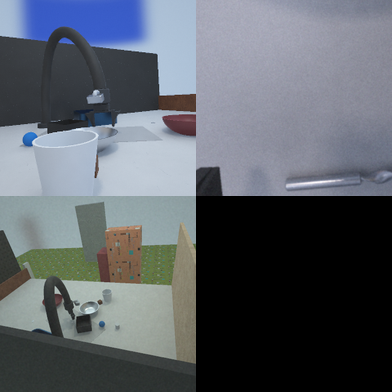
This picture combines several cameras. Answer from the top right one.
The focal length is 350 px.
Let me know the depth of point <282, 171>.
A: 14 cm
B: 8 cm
A: 14 cm

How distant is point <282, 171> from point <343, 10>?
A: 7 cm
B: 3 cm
A: 7 cm

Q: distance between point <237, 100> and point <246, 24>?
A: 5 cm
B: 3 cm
B: 3 cm

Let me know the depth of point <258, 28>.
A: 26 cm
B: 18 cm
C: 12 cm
C: 12 cm

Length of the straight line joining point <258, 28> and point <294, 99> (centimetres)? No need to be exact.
3 cm.

